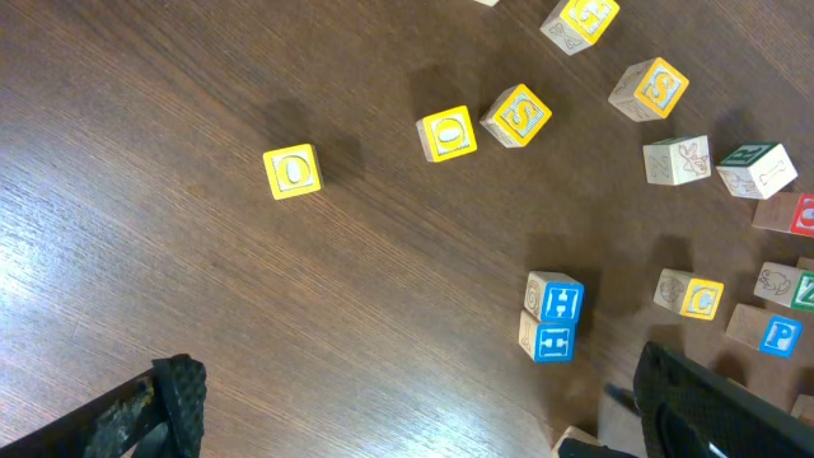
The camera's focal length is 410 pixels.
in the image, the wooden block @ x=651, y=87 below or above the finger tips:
above
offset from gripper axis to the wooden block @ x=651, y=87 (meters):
0.167 to the right, then 0.037 up
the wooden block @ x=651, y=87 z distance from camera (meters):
0.280
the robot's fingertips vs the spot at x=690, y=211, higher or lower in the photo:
lower
